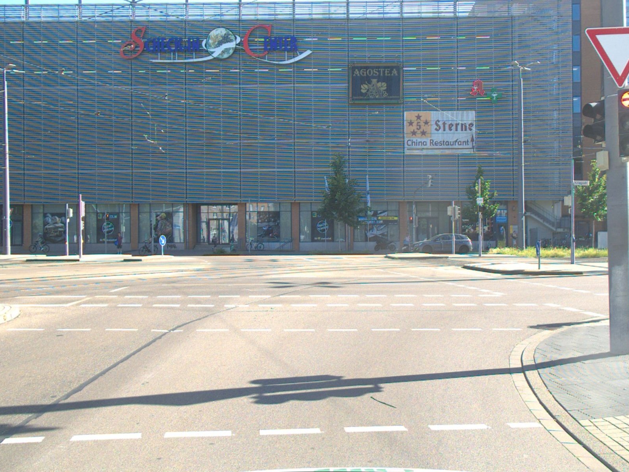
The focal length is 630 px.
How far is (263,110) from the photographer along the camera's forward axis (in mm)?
62743

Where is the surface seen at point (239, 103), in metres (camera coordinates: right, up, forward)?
(-7.38, 12.51, 62.85)

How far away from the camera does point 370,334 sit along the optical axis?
377 inches

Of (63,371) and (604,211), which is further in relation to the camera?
(604,211)

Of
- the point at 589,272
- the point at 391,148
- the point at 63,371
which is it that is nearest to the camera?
the point at 63,371

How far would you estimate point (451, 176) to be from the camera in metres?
62.0

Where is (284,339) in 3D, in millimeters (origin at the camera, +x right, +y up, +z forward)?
(-424, -1417, 9125)

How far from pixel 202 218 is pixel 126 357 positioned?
5869 centimetres

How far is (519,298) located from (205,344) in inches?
342

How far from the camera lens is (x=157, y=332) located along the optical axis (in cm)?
970

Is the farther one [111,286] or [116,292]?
[111,286]

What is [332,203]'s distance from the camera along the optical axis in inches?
2104

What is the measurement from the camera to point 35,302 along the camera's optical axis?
1348 cm

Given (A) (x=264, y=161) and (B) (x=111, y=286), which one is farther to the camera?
(A) (x=264, y=161)

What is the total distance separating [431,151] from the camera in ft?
203

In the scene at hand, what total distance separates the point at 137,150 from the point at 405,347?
2308 inches

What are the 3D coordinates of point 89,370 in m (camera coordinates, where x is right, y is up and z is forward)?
(-2.48, -1.41, 7.05)

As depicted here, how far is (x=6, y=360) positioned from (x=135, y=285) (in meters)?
10.1

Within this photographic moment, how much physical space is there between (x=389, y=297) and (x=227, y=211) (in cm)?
5220

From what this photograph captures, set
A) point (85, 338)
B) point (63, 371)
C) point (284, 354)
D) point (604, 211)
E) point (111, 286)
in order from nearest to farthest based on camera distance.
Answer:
point (63, 371) < point (284, 354) < point (85, 338) < point (111, 286) < point (604, 211)

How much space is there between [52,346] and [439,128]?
57011mm

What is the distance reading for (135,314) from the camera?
1153 centimetres

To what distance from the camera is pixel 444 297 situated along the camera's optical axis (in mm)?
14638
